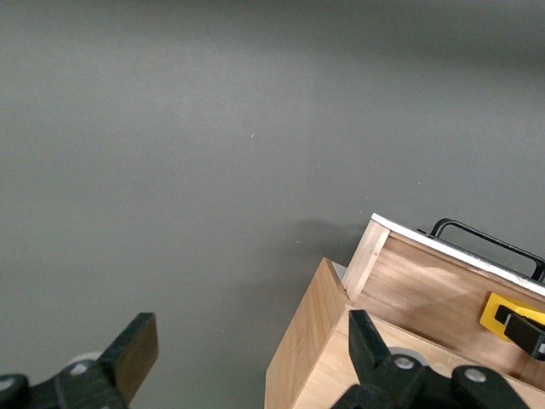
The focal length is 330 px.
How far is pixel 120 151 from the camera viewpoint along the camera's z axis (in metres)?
0.581

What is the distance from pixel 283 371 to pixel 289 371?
3.7cm

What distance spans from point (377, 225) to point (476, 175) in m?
0.270

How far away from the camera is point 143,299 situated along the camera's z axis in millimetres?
623

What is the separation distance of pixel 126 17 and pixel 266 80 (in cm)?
25.5

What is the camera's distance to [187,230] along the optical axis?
1.974ft

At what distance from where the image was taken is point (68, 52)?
1.828 feet

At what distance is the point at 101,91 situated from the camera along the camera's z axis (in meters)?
0.566

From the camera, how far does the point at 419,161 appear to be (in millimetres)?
579

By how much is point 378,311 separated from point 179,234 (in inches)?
14.31

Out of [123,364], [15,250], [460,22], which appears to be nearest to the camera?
[123,364]

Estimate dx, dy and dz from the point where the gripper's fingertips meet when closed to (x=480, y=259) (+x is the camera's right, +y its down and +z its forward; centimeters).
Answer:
(27.2, 0.3, 25.2)

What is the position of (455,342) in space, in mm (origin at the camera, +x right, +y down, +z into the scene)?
(270, 203, 492)

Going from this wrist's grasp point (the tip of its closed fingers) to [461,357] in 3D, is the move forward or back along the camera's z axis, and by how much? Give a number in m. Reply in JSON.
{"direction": "forward", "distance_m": 0.237}

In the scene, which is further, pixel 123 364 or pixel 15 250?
pixel 15 250

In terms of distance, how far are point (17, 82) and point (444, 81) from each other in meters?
0.733

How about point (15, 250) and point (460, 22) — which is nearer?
point (460, 22)

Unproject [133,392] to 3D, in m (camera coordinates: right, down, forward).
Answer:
(-0.055, 0.071, 0.126)

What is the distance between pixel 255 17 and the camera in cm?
54.5

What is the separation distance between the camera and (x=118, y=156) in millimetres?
583

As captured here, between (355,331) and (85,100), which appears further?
(85,100)

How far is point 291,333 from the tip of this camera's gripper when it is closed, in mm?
452

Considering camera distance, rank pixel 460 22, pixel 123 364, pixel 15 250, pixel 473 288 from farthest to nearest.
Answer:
pixel 15 250
pixel 460 22
pixel 473 288
pixel 123 364

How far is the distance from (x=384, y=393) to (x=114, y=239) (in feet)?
2.009

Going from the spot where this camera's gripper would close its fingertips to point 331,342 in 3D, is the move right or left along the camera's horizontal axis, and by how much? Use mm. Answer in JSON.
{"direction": "right", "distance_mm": 80}

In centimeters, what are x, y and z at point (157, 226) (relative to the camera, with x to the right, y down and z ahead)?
(-21.5, 3.3, 60.1)

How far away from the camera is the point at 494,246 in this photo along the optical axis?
600 millimetres
